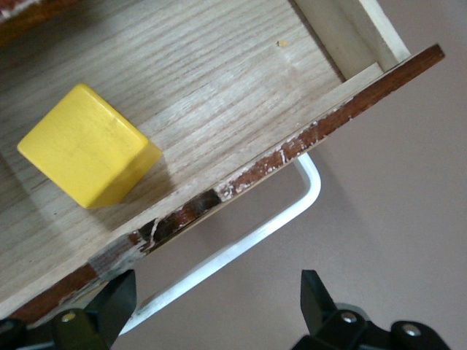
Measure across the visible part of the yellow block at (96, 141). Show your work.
Real span ≈ 4.9 cm
Edge pixels: (58, 185), (121, 114)
Span in pixels = √((121 − 58)² + (185 − 114)²) = 95 px
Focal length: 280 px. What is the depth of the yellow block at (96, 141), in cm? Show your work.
Depth = focal length × real span ÷ span in pixels = 280 × 4.9 ÷ 95 = 14.4 cm
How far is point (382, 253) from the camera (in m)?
0.330
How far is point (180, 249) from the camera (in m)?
0.313
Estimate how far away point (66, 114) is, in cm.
14.8
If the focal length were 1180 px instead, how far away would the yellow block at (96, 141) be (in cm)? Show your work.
Depth = focal length × real span ÷ span in pixels = 1180 × 4.9 ÷ 95 = 60.9 cm
